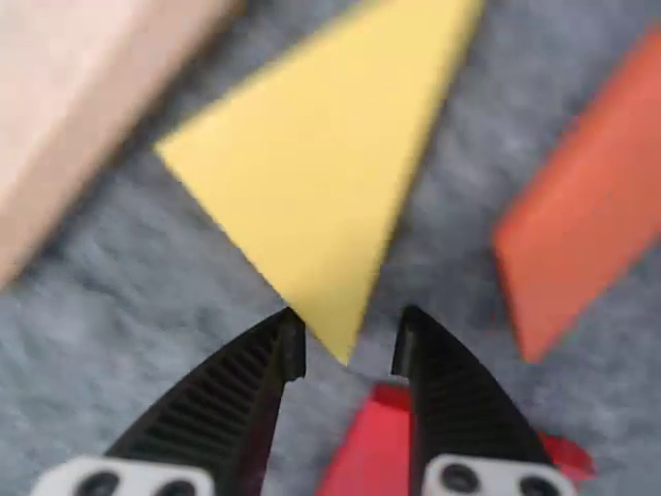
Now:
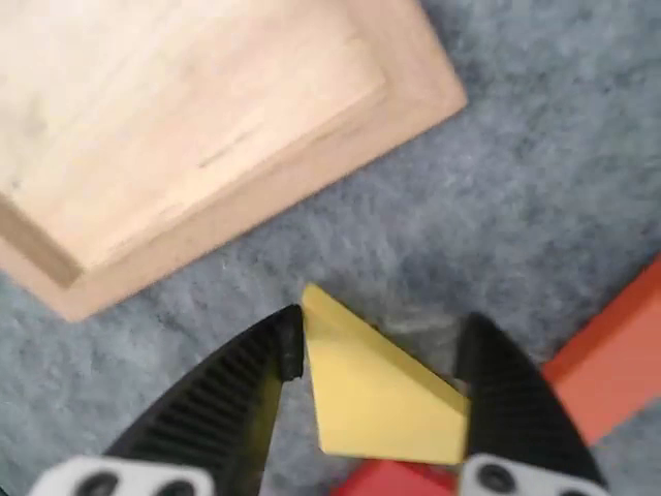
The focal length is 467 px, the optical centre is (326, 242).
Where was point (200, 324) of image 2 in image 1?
[120, 278]
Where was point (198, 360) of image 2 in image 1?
[135, 326]
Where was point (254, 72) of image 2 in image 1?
out of view
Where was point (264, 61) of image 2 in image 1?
out of view
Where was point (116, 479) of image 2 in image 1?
on the gripper
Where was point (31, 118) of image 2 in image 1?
out of view
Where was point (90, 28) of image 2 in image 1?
out of view
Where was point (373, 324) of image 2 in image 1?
moved
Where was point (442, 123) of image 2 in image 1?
out of view
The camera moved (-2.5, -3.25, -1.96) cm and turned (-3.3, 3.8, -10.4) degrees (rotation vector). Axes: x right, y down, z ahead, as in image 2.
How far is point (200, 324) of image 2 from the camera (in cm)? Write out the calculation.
Same point in image 1: (120, 278)
Lens distortion: small
Without the rotation = (120, 278) rotated by (3.3, -3.8, 10.4) degrees = (81, 210)
Parallax in x = 81 − 200 = -119 px
Pixels from centre = 81 − 326 = -245 px
Depth = (focal length × move right − pixels from centre × move ahead) / parallax = (467 × (-2.5) − (-245) × (-1.96)) / (-119) = (-1167.5 − 480.2) / (-119) = -1647.7 / (-119) = 13.8 cm
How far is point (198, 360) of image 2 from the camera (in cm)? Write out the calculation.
Same point in image 1: (135, 326)
Lens distortion: small
Without the rotation = (135, 326) rotated by (3.3, -3.8, 10.4) degrees = (89, 261)
Parallax in x = 89 − 198 = -109 px
Pixels from centre = 89 − 326 = -237 px
Depth = (focal length × move right − pixels from centre × move ahead) / parallax = (467 × (-2.5) − (-237) × (-1.96)) / (-109) = (-1167.5 − 464.52) / (-109) = -1632.02 / (-109) = 15.0 cm
